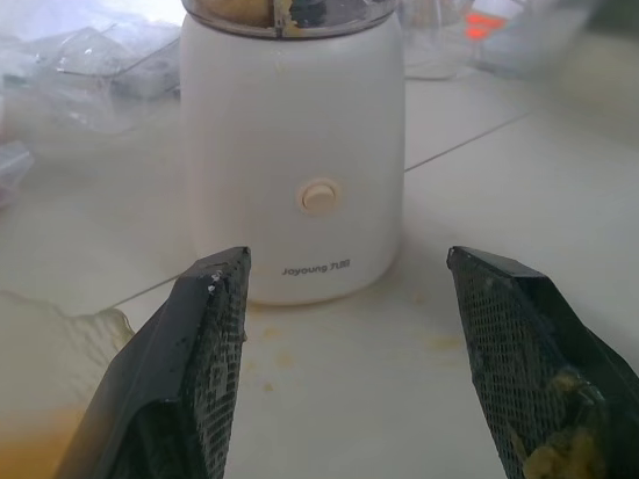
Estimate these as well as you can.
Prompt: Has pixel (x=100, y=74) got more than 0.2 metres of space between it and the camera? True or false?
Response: True

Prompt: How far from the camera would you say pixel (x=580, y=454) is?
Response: 0.063 metres

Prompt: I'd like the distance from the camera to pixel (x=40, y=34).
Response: 0.490 metres

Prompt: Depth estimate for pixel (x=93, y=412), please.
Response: 0.060 metres

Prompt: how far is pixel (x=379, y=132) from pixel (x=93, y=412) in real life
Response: 0.200 metres

